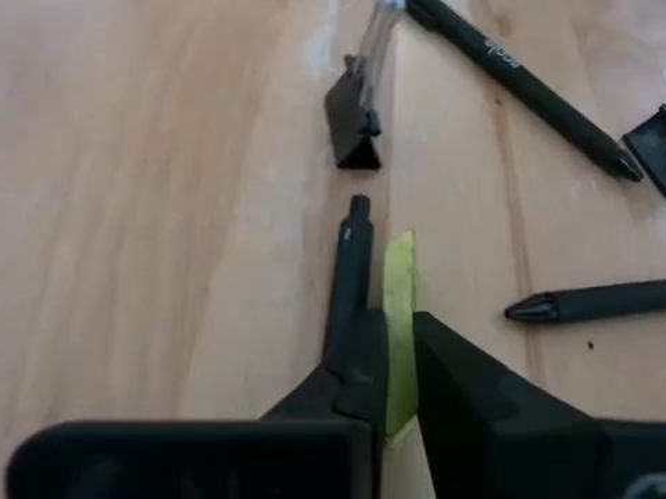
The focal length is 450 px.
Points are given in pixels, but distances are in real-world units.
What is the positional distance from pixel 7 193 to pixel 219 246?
56mm

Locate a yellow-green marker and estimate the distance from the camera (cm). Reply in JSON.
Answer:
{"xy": [400, 300], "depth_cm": 10.6}

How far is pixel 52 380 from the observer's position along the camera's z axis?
10.0cm

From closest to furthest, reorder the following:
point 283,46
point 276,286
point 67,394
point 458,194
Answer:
point 67,394 → point 276,286 → point 458,194 → point 283,46

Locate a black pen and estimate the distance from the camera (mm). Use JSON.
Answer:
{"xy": [350, 270], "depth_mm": 123}

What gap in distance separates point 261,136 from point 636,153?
0.490ft

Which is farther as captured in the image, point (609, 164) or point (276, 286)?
point (609, 164)

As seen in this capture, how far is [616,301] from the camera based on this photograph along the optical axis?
0.13m

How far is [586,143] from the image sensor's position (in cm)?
17.0

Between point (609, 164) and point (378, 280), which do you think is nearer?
point (378, 280)

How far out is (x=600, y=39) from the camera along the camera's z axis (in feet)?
0.72

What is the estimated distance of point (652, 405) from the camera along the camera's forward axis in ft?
0.40

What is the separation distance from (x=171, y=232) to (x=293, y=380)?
52mm

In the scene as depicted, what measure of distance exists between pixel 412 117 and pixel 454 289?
0.07 meters

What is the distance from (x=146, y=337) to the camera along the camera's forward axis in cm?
10.8

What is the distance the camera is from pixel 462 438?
0.217ft

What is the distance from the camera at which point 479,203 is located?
149 mm

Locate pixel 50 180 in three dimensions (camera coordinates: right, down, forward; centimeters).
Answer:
(-7.6, -1.9, 12.4)

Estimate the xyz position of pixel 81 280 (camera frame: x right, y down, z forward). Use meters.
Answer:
(-0.061, 0.008, 0.112)
